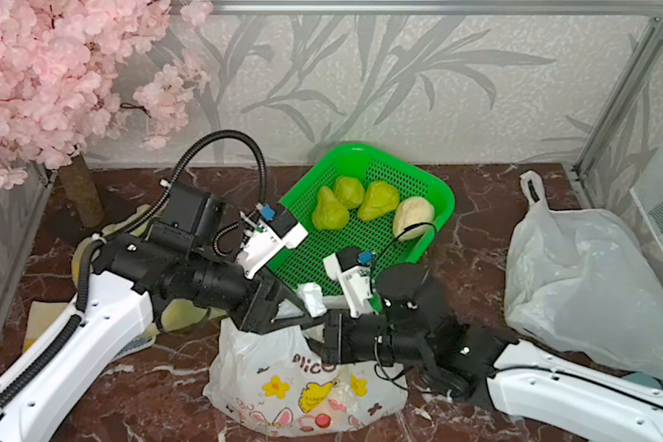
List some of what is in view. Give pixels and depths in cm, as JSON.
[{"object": "pink cherry blossom tree", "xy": [15, 22], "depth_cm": 73.2}, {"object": "green pear with stem", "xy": [328, 215], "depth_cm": 107.1}]
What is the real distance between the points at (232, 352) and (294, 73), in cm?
56.6
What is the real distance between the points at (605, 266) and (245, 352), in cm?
65.7
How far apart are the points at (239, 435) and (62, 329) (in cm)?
46.3
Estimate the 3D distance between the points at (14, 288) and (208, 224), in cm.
62.3
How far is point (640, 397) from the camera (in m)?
0.49
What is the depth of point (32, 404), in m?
0.44
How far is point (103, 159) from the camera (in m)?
1.26
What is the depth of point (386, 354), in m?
0.67
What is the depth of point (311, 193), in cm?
110.0
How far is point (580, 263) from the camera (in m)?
0.98
